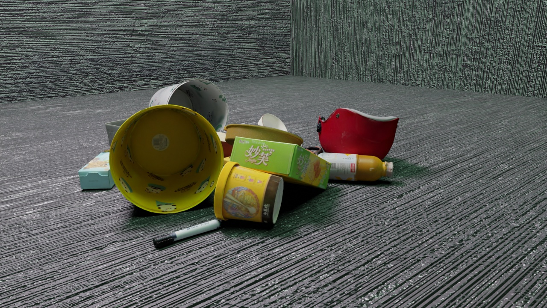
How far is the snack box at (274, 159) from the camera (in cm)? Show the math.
Endpoints: (231, 150), (330, 169)
Actual size ≈ 22.9 cm
Size in the image = √((330 - 231)² + (169 - 150)²) = 101 px
Focal length ≈ 390 px
Distance from the camera = focal length · actual size / size in the image = 390 · 22.9 / 101 = 88.4 cm
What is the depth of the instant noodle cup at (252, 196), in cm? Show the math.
Endpoints: (214, 192), (282, 192)
Actual size ≈ 13.6 cm
Size in the image = 282 - 214 = 68 px
Distance from the camera = focal length · actual size / size in the image = 390 · 13.6 / 68 = 78.0 cm
